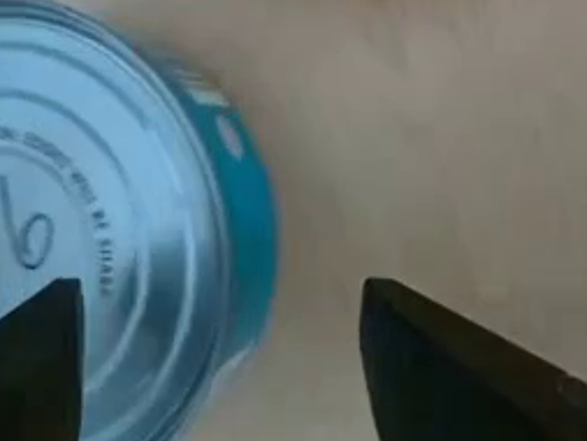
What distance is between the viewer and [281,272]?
146 millimetres

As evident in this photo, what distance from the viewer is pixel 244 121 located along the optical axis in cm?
14.5

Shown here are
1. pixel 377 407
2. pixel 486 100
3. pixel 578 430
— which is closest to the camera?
pixel 578 430

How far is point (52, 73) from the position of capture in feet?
0.373

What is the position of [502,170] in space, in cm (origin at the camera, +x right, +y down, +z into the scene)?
(3.4, -0.9, 13.6)

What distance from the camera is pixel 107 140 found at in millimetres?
114

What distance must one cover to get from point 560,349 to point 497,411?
67 millimetres

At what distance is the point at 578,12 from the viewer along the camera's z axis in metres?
0.132

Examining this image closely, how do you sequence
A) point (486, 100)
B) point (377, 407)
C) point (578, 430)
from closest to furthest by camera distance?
point (578, 430), point (377, 407), point (486, 100)

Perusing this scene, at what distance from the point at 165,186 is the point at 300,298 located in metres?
0.043

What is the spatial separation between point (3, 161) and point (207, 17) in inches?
2.00

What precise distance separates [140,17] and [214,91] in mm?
28

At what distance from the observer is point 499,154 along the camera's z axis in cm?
13.6

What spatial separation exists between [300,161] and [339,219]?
0.013 metres

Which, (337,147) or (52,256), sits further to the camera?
(337,147)

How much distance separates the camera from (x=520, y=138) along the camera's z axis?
0.444 ft

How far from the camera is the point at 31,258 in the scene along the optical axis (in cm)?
11.8

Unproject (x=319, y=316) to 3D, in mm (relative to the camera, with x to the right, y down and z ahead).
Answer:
(4, 18, 145)

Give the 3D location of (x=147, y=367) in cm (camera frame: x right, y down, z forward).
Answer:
(-2.3, 2.3, 11.6)

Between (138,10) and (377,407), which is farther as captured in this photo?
(138,10)

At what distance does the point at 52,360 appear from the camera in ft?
0.257

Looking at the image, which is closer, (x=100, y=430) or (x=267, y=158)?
(x=100, y=430)

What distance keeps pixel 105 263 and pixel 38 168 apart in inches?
0.75
